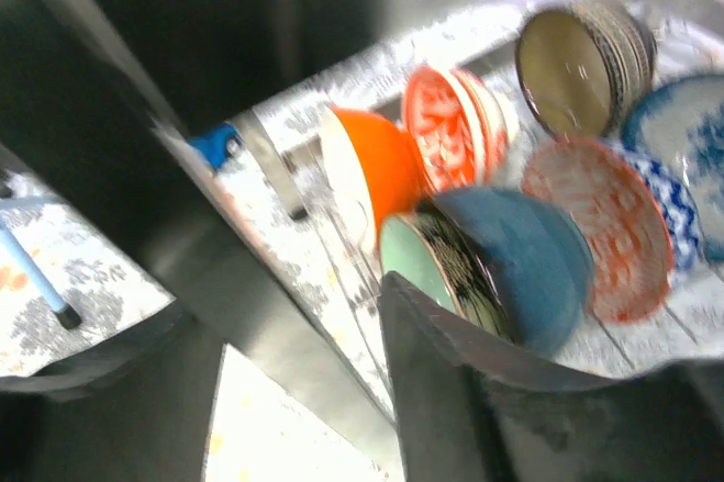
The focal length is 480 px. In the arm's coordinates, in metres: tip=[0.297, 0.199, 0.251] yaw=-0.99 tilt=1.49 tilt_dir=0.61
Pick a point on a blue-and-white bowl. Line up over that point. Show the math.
Blue-and-white bowl: pixel (671, 193)
Going straight down, the gripper lands at: (425, 434)
Offset right in the picture ≈ 0.157 m
Offset up in the picture ≈ 0.081 m
Picture right, in the arm's axes = (cos(yaw), sin(yaw)) = (cos(-0.99), sin(-0.99)) = (0.549, -0.836)
Picture up, in the arm's axes = (-sin(yaw), cos(yaw)) = (0.836, 0.549)
Move = offset right * picture right + offset up * picture up = 0.157 * (0.549, -0.836) + 0.081 * (0.836, 0.549) = (0.154, -0.087) m
Goal = tip + move = (0.297, 0.199) + (0.154, -0.087) = (0.451, 0.112) m
Distance to move = sqrt(0.154^2 + (-0.087)^2) = 0.177 m
Lined up before the move (within 0.02 m)? 0.177 >= 0.02, so no
